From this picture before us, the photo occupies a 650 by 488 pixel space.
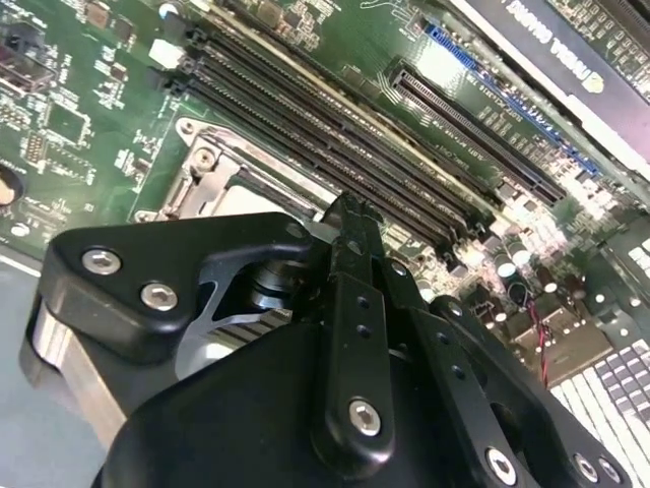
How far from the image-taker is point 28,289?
0.686 ft

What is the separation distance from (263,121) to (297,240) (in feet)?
0.25

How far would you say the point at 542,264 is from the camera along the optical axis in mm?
202

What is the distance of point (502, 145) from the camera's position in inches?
6.32

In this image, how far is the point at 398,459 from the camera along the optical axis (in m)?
0.07

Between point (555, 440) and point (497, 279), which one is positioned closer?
point (555, 440)

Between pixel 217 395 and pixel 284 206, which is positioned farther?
pixel 284 206

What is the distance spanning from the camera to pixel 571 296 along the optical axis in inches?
8.04

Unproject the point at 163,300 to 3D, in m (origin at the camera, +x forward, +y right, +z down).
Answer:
(0.070, -0.028, 0.010)

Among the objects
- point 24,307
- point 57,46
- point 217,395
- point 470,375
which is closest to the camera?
point 217,395

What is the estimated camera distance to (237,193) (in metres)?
0.18

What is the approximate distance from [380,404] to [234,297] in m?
0.05

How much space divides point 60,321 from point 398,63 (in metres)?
0.14

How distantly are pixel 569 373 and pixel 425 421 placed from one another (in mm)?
159

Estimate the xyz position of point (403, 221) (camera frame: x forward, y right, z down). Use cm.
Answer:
(19.0, 3.8, -1.0)

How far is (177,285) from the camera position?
0.07 meters

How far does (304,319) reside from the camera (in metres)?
0.10

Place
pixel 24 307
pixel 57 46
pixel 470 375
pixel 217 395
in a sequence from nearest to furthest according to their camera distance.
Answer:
pixel 217 395 → pixel 470 375 → pixel 57 46 → pixel 24 307

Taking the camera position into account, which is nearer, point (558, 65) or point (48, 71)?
point (558, 65)

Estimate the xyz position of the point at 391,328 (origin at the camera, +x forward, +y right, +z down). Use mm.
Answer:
(104, 18, 22)

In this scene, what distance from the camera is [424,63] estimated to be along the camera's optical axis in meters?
0.15

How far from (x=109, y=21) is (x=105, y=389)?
143mm
